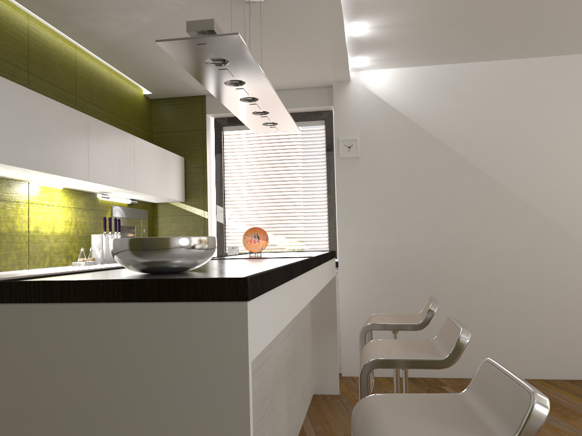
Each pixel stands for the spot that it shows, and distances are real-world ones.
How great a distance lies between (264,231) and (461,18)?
2046 millimetres

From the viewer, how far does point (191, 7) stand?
121 inches

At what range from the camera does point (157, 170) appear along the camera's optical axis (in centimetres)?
428

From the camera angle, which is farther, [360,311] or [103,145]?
[360,311]

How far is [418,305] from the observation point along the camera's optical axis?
443cm

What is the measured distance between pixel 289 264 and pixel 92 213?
2.59 metres

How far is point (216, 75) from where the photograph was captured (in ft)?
7.58

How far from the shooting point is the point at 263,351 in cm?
224

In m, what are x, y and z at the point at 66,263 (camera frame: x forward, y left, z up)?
(3.52, 1.56, -0.32)

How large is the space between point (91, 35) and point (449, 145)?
300 centimetres

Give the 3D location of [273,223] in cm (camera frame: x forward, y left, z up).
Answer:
(497, 17, -5)

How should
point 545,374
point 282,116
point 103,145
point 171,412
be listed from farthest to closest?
point 545,374 → point 103,145 → point 282,116 → point 171,412

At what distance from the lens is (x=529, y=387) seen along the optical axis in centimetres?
118

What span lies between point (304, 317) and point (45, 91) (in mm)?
2339

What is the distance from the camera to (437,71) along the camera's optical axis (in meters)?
4.49

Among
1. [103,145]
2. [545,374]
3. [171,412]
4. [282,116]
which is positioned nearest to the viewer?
[171,412]

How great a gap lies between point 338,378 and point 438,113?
7.98 feet

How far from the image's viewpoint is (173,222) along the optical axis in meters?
4.92

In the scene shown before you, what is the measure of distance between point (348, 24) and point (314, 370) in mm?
2639

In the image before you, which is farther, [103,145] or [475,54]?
[475,54]

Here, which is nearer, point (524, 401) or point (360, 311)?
point (524, 401)

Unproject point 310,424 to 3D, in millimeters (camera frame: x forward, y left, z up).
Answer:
(3331, -126, -1369)

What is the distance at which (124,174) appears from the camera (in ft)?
12.1
